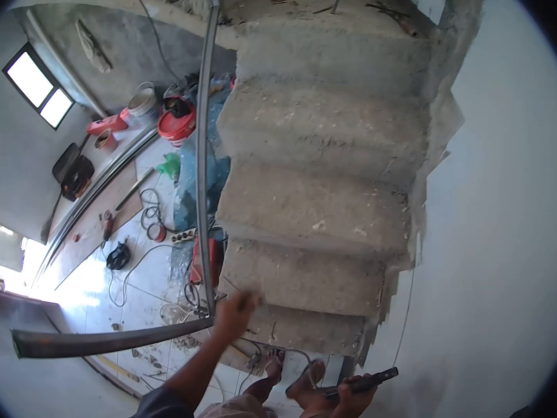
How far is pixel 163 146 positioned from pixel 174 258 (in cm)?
104.8

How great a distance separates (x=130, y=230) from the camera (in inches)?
56.01

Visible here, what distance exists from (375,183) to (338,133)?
11.45 inches

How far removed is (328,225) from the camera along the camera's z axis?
725 millimetres

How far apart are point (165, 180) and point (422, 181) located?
1693 mm

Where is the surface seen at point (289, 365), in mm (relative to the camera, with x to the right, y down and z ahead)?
(80, 932, 1027)

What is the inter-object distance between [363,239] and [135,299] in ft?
5.062

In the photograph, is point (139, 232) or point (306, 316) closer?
point (306, 316)

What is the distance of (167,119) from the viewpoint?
52.35 inches

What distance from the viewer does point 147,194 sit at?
153.7 centimetres

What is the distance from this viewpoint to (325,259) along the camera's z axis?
896 mm

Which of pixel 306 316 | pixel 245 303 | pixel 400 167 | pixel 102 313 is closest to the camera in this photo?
pixel 245 303

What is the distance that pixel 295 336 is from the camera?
956 mm

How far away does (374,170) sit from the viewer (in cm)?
73.2

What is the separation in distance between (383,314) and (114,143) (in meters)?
2.843

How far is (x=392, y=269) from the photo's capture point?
2.490 feet

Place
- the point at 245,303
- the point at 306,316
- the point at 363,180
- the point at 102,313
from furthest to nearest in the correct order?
the point at 102,313
the point at 306,316
the point at 363,180
the point at 245,303

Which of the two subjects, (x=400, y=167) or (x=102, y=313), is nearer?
(x=400, y=167)

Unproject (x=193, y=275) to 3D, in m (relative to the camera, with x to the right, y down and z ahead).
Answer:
(-0.462, 0.364, 1.073)

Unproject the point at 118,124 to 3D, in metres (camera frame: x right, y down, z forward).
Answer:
(-1.860, -1.006, 1.847)

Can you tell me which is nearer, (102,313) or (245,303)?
(245,303)

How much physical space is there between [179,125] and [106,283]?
1.414 metres

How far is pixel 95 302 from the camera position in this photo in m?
1.233
